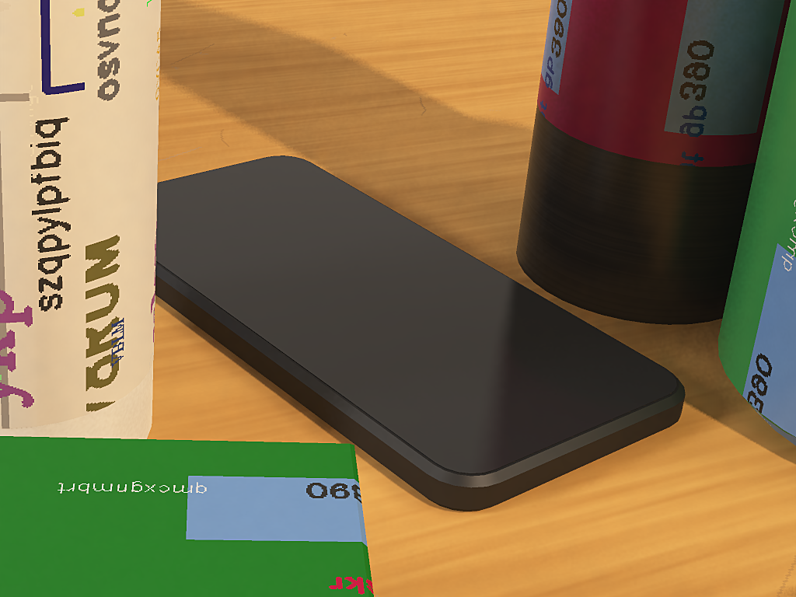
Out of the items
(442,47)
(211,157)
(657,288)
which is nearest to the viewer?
(657,288)

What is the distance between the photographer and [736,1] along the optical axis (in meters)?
0.325

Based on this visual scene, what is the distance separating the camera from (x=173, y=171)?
16.25 inches

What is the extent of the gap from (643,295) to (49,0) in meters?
0.168

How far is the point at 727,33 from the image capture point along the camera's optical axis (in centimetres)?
32.8

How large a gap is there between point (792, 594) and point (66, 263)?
139 millimetres

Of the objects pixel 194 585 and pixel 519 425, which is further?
pixel 519 425

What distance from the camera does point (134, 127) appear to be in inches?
10.36

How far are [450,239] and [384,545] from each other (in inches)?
5.06

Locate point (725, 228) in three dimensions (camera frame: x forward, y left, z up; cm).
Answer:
(35.3, -7.4, 1.6)

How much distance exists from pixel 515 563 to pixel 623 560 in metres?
0.020

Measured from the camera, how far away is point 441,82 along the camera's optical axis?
492 millimetres

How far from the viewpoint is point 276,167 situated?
40.1 cm

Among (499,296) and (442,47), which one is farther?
(442,47)

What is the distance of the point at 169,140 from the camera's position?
431 millimetres

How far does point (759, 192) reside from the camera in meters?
0.316

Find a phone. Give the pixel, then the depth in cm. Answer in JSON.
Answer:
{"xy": [399, 333], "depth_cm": 33.0}

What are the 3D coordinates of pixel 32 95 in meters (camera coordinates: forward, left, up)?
(0.246, 0.058, 0.032)
